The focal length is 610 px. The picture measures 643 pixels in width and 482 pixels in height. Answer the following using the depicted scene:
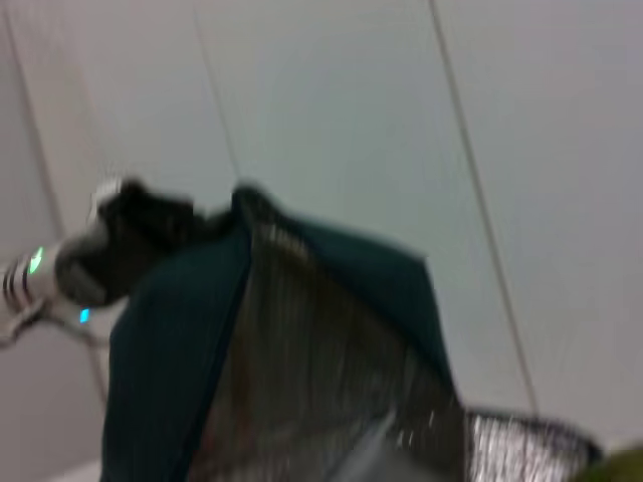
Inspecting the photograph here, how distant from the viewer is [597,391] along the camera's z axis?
530mm

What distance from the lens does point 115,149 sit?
3.666 ft

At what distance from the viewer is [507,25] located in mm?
521

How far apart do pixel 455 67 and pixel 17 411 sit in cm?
133.9

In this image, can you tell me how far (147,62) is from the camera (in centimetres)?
97.7

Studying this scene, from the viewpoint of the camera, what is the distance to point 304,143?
742 mm

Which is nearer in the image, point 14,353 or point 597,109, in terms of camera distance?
point 597,109

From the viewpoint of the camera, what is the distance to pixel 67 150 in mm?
1278

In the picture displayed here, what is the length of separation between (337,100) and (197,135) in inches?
12.04

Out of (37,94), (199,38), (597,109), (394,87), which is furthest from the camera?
(37,94)

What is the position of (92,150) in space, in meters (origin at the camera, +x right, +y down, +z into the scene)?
(-0.456, -0.180, 1.188)

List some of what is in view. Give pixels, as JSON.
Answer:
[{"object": "bag", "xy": [182, 342]}]

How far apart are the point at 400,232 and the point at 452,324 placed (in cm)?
11.2

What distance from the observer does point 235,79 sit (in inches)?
32.15

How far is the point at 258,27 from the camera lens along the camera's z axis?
756 millimetres

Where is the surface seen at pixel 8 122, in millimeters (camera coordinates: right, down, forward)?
(-771, -292, 1482)

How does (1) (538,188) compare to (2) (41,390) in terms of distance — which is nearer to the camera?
(1) (538,188)

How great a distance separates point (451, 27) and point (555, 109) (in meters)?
0.126
